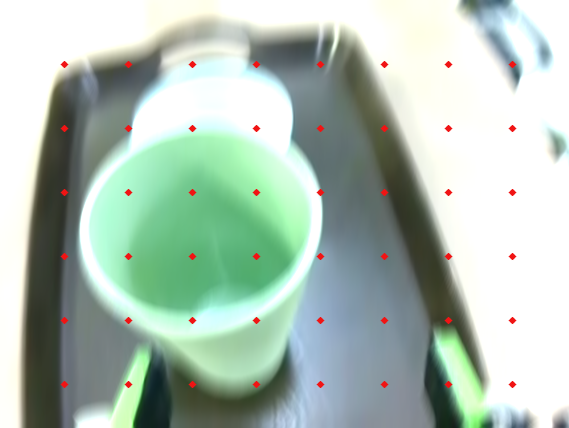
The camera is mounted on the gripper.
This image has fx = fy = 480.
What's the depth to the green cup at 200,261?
approximately 26.4 centimeters
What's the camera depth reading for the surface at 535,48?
approximately 71.8 centimeters
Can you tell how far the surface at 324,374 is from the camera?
approximately 28.9 centimeters
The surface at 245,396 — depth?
approximately 28.0 centimeters
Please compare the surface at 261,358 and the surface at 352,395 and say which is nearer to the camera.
the surface at 261,358
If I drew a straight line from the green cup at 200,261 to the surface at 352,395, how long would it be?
approximately 12.6 centimeters
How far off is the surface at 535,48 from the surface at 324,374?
approximately 70.8 centimeters
